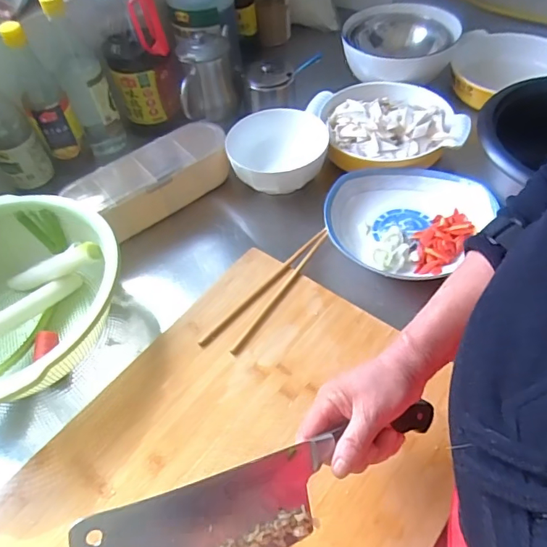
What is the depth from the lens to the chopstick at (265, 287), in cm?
59.5
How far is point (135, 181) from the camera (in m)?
0.668
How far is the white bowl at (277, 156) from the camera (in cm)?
71.3
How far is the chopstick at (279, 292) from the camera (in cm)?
58.7
